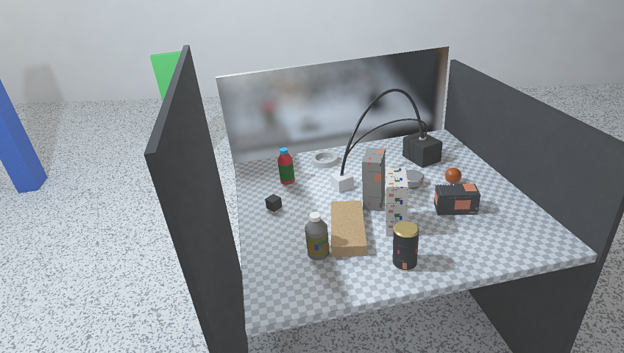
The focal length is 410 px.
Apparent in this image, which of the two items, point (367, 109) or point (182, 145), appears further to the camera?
point (367, 109)

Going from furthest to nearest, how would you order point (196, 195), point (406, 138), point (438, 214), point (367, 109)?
point (406, 138) → point (367, 109) → point (438, 214) → point (196, 195)

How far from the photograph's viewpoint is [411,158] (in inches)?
62.82

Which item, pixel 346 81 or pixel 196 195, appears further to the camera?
pixel 346 81

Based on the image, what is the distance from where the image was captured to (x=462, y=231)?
1219 millimetres

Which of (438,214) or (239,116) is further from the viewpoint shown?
(239,116)

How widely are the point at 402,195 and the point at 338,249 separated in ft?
0.781

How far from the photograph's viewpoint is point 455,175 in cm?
141.0

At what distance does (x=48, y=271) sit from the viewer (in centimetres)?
223.5

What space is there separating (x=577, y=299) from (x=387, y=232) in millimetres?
591

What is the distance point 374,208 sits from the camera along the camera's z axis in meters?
1.339

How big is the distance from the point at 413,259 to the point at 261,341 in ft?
3.108

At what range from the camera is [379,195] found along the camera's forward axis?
130.7 cm

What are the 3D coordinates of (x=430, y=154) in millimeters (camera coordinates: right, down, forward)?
(449, -83, 1541)

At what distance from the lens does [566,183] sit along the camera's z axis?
1.162 m

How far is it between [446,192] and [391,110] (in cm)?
64.6

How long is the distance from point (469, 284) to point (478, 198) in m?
0.310

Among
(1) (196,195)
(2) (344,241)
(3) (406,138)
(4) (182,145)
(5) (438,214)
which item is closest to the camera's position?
(4) (182,145)

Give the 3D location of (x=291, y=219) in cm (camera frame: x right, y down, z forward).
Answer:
(-6.9, 14.2, 134.1)

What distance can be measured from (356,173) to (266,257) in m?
0.543

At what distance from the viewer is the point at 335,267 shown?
113.2 cm

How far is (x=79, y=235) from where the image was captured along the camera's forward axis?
250.2 centimetres

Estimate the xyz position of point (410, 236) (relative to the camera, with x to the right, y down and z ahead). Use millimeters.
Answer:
(253, 153, 1037)
